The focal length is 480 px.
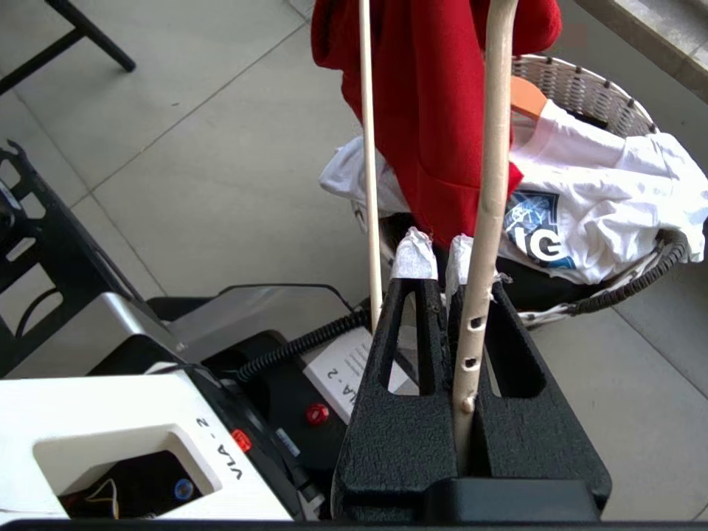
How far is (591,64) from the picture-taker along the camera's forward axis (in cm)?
78.6

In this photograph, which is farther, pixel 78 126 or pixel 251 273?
pixel 78 126

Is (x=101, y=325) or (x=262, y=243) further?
(x=262, y=243)

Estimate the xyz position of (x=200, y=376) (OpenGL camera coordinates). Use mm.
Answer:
(-142, -103, -462)

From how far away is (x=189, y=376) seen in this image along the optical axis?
447 mm

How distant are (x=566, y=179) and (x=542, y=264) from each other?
10.4cm

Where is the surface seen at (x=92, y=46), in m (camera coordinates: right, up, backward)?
(-0.604, 0.509, -1.175)

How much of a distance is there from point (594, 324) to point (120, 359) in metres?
0.726

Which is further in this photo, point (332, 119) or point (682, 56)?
point (332, 119)

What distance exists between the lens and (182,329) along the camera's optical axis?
2.274ft

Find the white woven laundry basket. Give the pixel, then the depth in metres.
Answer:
(589, 92), 0.586 metres

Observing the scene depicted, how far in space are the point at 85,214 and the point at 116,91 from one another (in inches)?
11.58

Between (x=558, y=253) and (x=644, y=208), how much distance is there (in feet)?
0.330

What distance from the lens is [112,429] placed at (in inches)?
12.24

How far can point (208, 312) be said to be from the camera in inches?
27.29

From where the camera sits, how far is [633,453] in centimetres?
74.4

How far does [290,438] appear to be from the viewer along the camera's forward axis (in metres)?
0.619

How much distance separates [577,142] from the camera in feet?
1.790
